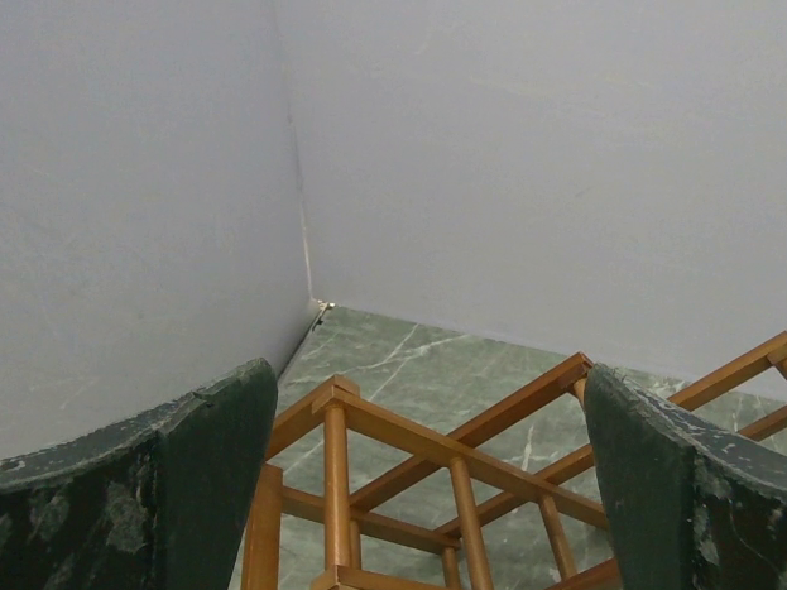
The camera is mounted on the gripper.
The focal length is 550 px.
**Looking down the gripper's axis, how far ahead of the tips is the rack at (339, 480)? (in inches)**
1.1 inches more.

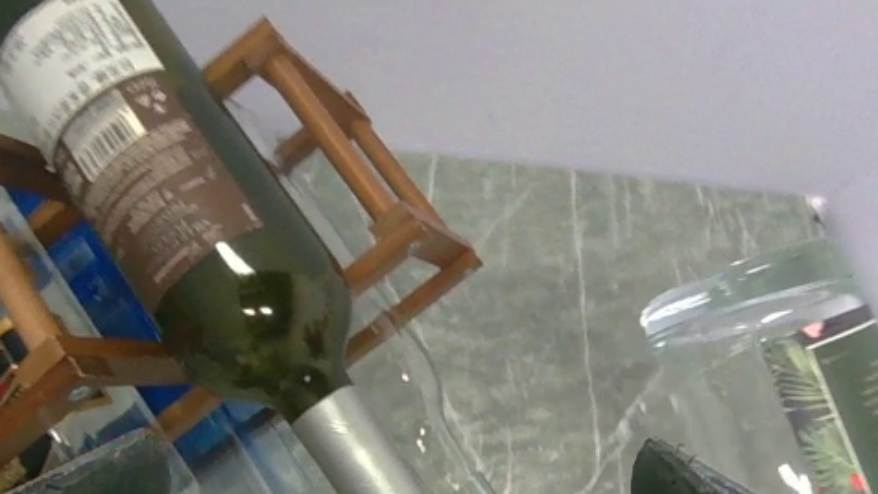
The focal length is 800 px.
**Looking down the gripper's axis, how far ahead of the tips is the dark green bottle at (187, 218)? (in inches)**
5.4 inches more.

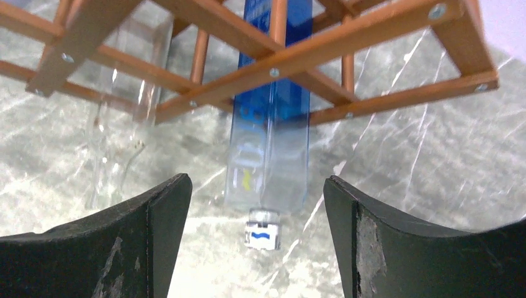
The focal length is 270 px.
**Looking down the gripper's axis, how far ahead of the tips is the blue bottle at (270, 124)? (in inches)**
3.5 inches more.

